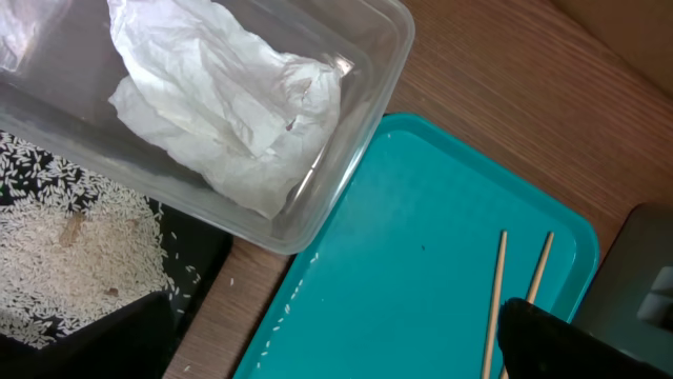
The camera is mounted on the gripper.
### Calculate the gripper-frame translation, excluding approach, that aligns the gripper with the white napkin at x=227, y=101. (in centimeters) Just the number. Positive means left and up.
[8.0, 2.1]

### If the hand keeps moving straight where it points, how far until the fingertips are level with the teal tray at x=384, y=293? (in centimeters) Just the number.
19.3

### Is the teal tray at x=384, y=293 leftward or rightward of the gripper?
right

### What's the approach-axis offset to the white napkin at x=227, y=101 from the fingertips? (in centimeters) Just the number.
18.2

